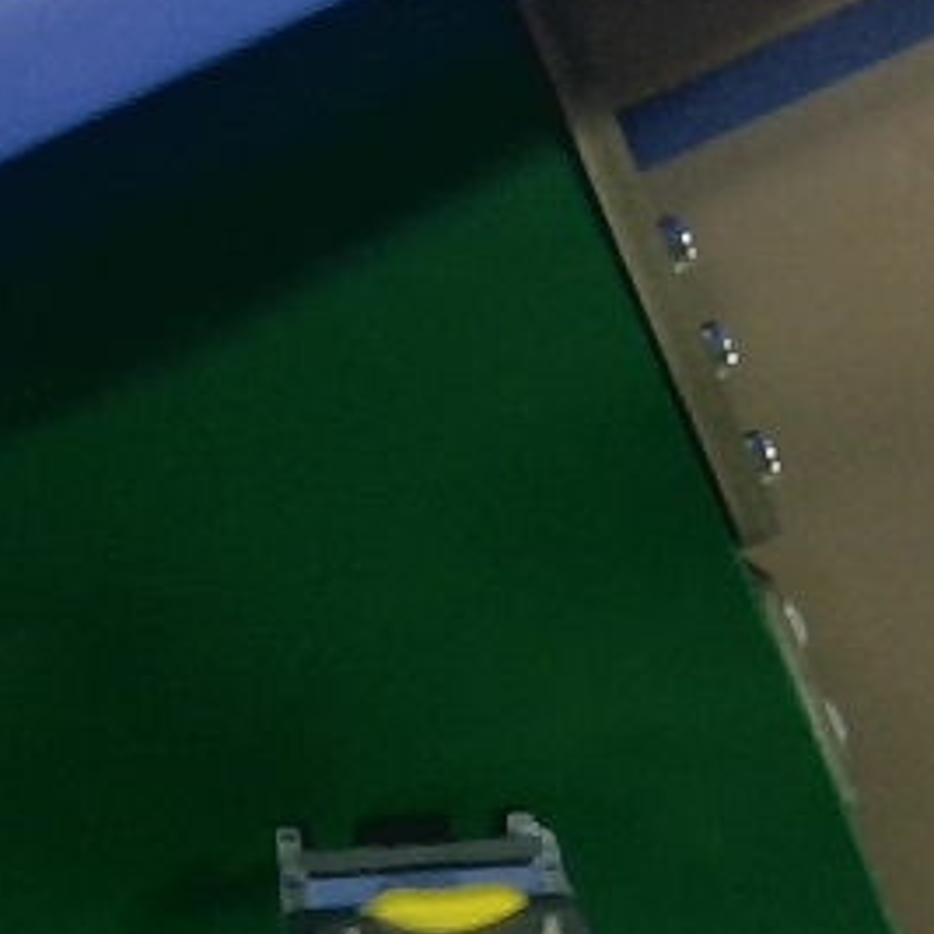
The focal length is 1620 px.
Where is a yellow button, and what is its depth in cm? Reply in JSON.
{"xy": [439, 914], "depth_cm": 15.9}
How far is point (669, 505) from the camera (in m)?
0.193
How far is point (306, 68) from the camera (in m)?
0.179
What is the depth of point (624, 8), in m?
0.246
